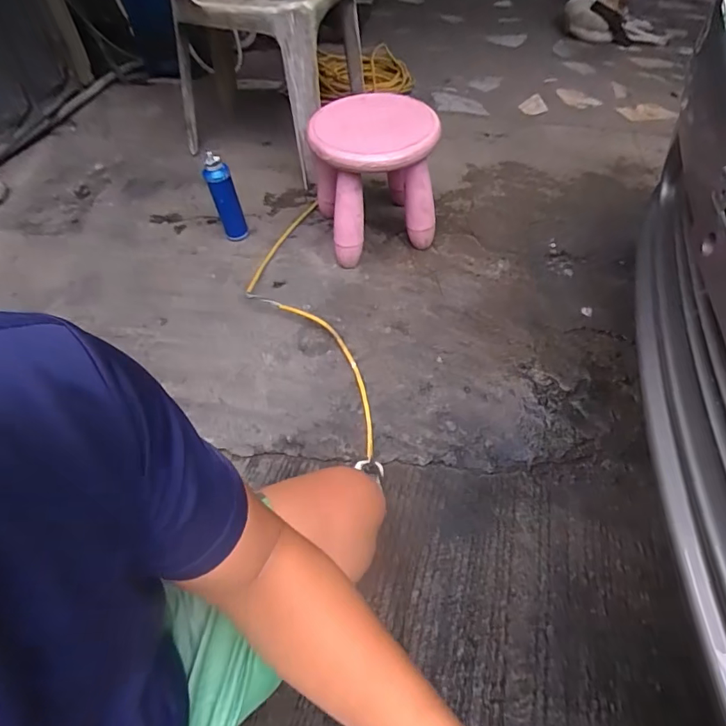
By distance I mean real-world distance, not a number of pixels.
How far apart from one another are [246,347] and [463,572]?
26.11 inches

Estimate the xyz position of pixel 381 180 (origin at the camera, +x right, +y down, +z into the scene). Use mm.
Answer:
(53, -532, 1384)

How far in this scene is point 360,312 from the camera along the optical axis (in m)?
1.10

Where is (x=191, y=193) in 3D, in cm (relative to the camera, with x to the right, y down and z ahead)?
(-50.0, -49.4, 138.6)

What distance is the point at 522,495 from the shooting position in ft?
2.94

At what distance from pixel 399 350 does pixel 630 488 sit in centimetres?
51.3

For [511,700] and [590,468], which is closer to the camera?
[511,700]

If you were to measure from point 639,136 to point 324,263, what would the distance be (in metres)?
1.11

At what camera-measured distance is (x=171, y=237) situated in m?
1.31

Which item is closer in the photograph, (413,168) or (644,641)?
(644,641)

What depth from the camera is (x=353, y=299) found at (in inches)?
44.10

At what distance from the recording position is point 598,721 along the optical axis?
2.244 ft

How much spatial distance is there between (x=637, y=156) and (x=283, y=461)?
4.409 ft

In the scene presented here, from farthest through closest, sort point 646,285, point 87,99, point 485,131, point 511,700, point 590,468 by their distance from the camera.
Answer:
point 87,99 → point 485,131 → point 590,468 → point 646,285 → point 511,700

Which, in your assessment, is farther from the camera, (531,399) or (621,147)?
(621,147)

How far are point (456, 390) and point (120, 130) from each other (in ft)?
4.91

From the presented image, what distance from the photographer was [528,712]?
69.5 centimetres

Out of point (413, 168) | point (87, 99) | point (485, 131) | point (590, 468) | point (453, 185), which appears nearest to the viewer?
point (590, 468)

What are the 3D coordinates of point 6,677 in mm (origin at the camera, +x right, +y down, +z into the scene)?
(-163, 143, 217)

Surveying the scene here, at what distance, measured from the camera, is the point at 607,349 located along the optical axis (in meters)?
0.99

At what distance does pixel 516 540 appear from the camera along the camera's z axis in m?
0.85

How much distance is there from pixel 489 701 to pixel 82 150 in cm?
191.2

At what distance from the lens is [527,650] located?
74.7cm
